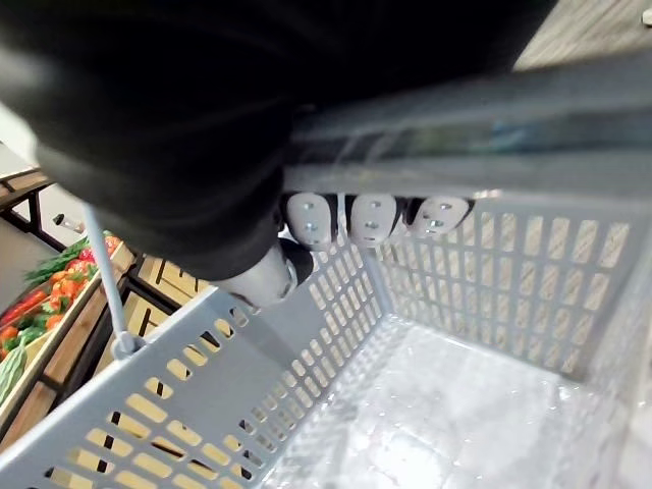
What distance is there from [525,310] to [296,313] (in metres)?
0.184

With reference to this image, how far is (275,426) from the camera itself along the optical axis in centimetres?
27.7

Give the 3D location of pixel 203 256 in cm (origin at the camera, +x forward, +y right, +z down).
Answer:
(7.2, -2.7, 0.0)

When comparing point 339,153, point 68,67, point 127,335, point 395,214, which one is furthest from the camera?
point 127,335

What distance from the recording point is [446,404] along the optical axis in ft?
0.907

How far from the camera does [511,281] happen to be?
0.234 meters

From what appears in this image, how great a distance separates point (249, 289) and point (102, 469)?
0.171m

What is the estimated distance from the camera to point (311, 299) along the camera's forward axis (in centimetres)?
27.8

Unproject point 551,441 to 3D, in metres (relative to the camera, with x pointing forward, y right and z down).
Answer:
(0.223, 0.172, 0.136)

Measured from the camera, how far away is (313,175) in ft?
0.238

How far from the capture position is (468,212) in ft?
0.308

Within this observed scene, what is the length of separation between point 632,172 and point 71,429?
0.233 meters

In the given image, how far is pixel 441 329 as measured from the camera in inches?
12.62

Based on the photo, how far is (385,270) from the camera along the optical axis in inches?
12.71

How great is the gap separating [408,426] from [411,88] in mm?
290

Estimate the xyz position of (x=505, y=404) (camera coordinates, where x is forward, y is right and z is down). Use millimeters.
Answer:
(258, 158, 125)

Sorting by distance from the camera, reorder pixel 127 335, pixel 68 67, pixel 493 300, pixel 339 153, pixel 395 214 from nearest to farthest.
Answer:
pixel 68 67, pixel 339 153, pixel 395 214, pixel 127 335, pixel 493 300

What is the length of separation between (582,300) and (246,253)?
23.2 centimetres

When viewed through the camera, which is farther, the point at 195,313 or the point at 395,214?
the point at 195,313

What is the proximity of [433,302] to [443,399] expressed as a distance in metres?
0.089

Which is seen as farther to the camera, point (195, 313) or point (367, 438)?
point (367, 438)

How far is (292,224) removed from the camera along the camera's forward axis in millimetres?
97

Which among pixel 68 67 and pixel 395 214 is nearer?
pixel 68 67
